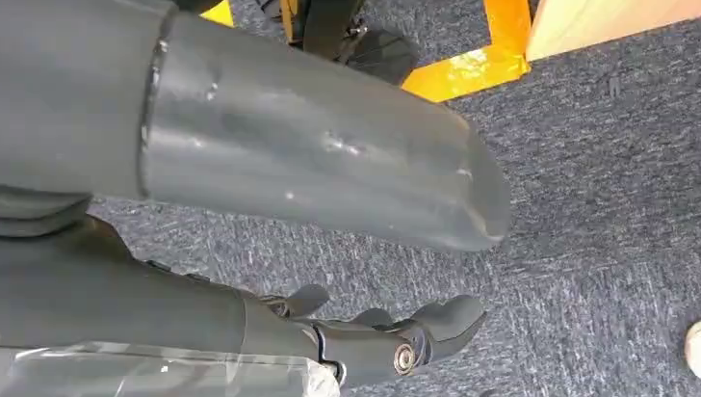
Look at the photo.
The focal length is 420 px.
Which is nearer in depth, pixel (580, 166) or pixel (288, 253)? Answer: Pixel (580, 166).
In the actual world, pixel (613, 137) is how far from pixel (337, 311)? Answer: 50.7 centimetres.
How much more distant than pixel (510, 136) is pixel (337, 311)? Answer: 9.7 centimetres.
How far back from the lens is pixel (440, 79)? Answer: 64.5 centimetres.
